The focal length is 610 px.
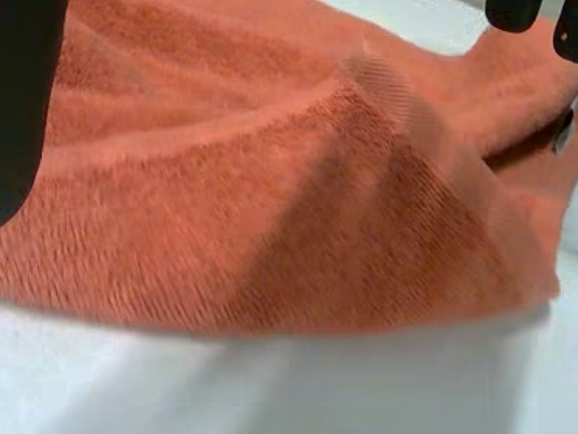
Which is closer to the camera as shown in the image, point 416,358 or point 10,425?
point 10,425

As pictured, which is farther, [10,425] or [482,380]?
[482,380]

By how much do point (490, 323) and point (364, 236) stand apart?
0.07m

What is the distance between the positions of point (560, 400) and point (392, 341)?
63 millimetres

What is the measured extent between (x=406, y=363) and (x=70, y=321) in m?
0.11

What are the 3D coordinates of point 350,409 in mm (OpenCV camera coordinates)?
(19, 59, 190)

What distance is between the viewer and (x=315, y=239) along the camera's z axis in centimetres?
20.9

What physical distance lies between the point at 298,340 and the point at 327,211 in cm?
4.4

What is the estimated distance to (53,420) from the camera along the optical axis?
16.6 cm

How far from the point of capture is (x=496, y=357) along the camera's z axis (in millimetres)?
221

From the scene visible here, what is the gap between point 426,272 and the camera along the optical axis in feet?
0.70

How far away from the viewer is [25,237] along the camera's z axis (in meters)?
0.20

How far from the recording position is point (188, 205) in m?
0.21

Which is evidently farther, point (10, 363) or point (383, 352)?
point (383, 352)

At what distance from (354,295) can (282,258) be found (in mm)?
28

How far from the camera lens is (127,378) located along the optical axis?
0.593 feet

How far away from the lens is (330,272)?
210mm

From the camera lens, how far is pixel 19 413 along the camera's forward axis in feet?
0.55

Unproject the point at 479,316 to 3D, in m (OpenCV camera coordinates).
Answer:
(0.072, 0.038, 0.230)

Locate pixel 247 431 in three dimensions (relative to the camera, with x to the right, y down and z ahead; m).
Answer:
(-0.011, 0.060, 0.176)
